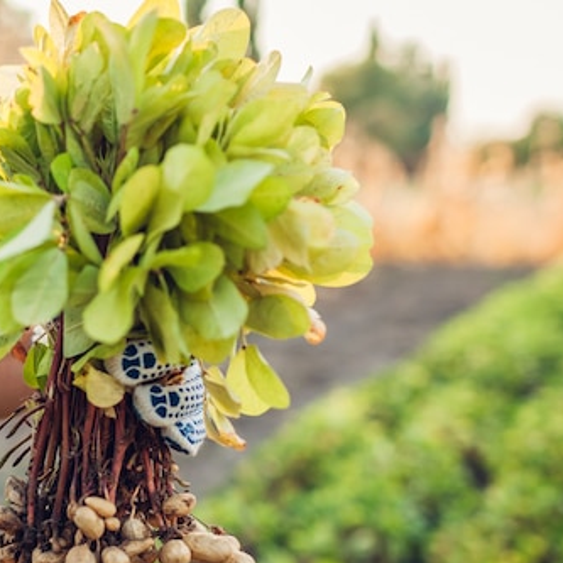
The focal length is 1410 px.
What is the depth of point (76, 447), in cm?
99.4
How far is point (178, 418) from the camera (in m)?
0.99
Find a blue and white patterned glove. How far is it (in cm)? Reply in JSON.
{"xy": [163, 394], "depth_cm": 98.3}
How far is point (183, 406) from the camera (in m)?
0.99
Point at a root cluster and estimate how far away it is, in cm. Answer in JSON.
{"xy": [98, 516], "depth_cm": 95.0}
